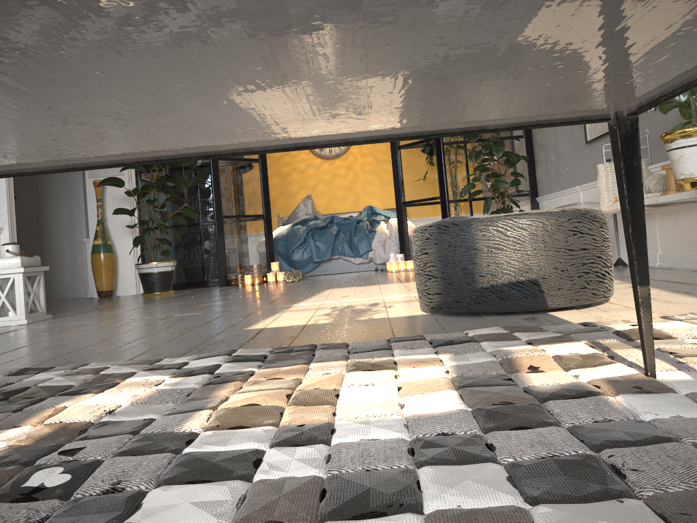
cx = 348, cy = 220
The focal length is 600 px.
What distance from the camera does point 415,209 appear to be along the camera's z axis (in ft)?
19.1

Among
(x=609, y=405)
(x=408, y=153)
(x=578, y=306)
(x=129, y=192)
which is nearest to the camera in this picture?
(x=609, y=405)

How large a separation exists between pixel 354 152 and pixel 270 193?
4.42ft

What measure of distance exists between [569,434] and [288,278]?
481 cm

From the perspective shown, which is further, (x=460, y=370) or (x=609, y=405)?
(x=460, y=370)

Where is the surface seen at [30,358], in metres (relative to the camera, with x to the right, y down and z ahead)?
(-1.06, 0.46, 2.00)

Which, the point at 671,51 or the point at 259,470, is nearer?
the point at 671,51

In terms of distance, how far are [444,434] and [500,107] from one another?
1.52 feet

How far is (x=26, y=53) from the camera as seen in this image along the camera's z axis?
494mm

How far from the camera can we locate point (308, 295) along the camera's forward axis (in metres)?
3.70

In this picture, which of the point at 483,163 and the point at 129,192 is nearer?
the point at 129,192

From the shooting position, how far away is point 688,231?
10.6 feet

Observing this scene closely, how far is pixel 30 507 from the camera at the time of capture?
0.68 m

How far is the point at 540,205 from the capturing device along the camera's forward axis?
231 inches

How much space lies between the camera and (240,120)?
2.65ft

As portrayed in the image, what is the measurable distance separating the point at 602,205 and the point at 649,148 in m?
0.44

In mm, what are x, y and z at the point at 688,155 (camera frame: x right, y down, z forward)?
(1483, -282, 2626)

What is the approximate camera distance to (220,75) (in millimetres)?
600

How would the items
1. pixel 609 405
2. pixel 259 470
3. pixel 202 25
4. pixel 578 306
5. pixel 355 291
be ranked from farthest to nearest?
pixel 355 291, pixel 578 306, pixel 609 405, pixel 259 470, pixel 202 25

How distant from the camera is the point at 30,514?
2.17 feet

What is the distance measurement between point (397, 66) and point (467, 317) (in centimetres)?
157

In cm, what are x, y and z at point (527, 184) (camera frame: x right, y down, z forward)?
(177, -36, 596)

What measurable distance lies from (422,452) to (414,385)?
13.0 inches
